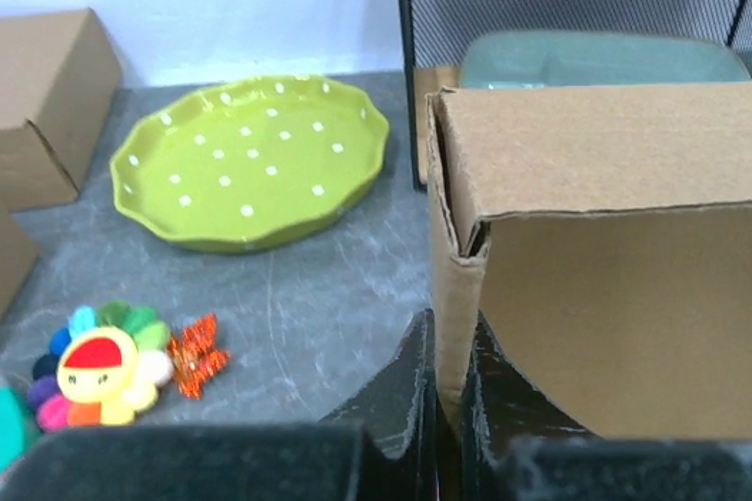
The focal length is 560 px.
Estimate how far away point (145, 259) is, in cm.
35.7
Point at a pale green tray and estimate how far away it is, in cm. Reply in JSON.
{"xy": [248, 166], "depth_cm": 40.7}
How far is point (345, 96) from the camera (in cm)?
44.9
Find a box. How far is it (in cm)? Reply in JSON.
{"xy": [57, 66], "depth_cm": 40.8}
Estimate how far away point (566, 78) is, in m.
0.452
